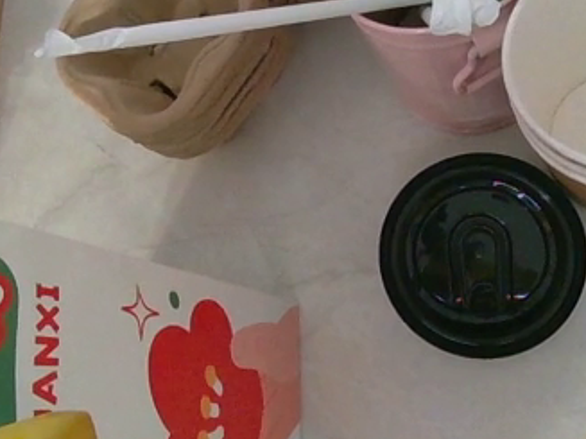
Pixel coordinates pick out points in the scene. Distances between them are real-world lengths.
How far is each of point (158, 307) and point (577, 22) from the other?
20.0cm

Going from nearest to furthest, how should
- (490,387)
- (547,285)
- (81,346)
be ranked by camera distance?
(81,346), (547,285), (490,387)

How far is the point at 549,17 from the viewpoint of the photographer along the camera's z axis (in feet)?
0.874

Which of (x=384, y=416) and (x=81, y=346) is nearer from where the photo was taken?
(x=81, y=346)

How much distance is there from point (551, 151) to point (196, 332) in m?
0.148

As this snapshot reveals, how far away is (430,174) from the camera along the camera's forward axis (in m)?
0.314

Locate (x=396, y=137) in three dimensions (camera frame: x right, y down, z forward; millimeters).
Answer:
(57, -45, 383)

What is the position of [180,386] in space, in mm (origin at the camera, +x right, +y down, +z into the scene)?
(-40, 59, 258)

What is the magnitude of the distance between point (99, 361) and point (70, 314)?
0.018m

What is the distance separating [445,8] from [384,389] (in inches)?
8.34

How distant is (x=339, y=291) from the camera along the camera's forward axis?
374 millimetres

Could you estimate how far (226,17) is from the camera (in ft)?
0.761

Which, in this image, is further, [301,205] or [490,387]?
[301,205]

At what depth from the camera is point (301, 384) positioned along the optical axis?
0.369 m

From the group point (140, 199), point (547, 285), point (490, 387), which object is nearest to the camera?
point (547, 285)

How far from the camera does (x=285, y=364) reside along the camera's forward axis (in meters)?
0.353

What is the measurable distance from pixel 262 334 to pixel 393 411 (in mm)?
77

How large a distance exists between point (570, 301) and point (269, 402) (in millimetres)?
142

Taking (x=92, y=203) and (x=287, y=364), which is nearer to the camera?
(x=287, y=364)

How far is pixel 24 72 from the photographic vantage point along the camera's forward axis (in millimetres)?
497

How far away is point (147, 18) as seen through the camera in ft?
1.305

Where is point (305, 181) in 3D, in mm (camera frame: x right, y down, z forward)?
(7, -21, 397)

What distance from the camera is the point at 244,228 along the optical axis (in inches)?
15.88
